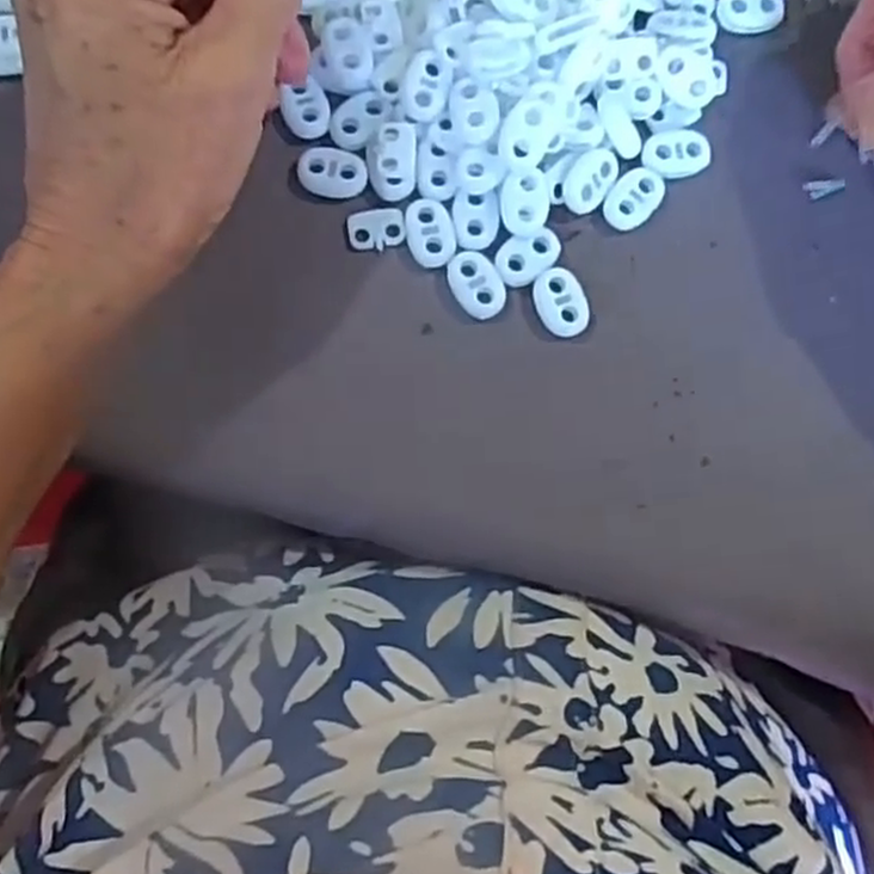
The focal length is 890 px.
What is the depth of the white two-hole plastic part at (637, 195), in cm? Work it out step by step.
Opposite edges: (655, 173), (611, 227)
Physical span: about 2.3 cm
Span in the image = sqrt((655 - 611)^2 + (227 - 173)^2) = 70 px
Depth = focal length * physical span / span in the image = 890 * 2.3 / 70 = 29.2 cm
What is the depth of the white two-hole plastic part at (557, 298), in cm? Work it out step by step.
Opposite edges: (561, 266), (561, 339)
Physical span: about 2.3 cm
Span in the image = 339 - 266 = 73 px
Depth = focal length * physical span / span in the image = 890 * 2.3 / 73 = 28.0 cm
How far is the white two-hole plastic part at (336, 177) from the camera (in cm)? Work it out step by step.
Opposite edges: (296, 173), (367, 173)
Physical span: about 2.3 cm
Span in the image = 367 - 296 = 71 px
Depth = focal length * physical span / span in the image = 890 * 2.3 / 71 = 28.8 cm
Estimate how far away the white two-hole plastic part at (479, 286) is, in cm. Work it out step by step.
Opposite edges: (458, 253), (494, 318)
Physical span: about 2.4 cm
Span in the image = sqrt((494 - 458)^2 + (318 - 253)^2) = 74 px
Depth = focal length * physical span / span in the image = 890 * 2.4 / 74 = 28.9 cm
